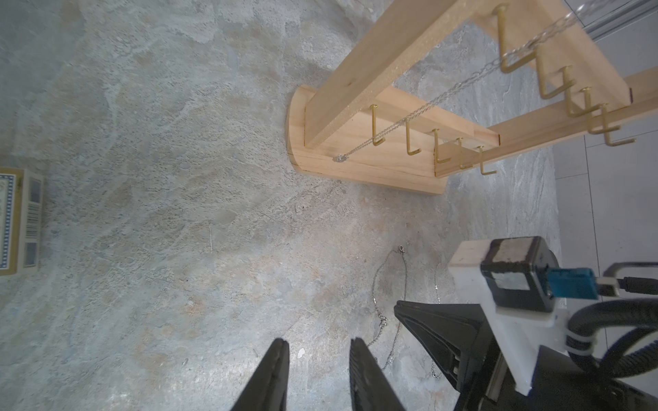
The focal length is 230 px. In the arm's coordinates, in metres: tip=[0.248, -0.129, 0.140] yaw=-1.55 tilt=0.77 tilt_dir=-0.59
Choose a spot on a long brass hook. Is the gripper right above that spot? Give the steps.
Long brass hook: pixel (499, 12)
Spot straight below the gripper: (250, 294)
Offset right in the image ≈ 0.068 m
Offset up in the image ≈ 0.139 m
Image right, in the arm's axes = (cos(yaw), sin(yaw)) = (cos(-1.55), sin(-1.55)) = (0.021, -1.000)
Image up, in the arm's axes = (-sin(yaw), cos(yaw)) = (1.000, 0.021)
Move = offset right · image right + offset up · image up = 0.068 · (0.021, -1.000) + 0.139 · (1.000, 0.021) = (0.140, -0.065) m
New position = tip + move = (0.248, -0.129) + (0.140, -0.065) = (0.388, -0.194) m
Length of the move = √(0.140² + (-0.065)²) = 0.154 m
Lined up (within 0.02 m)? 0.154 ≥ 0.02, so no
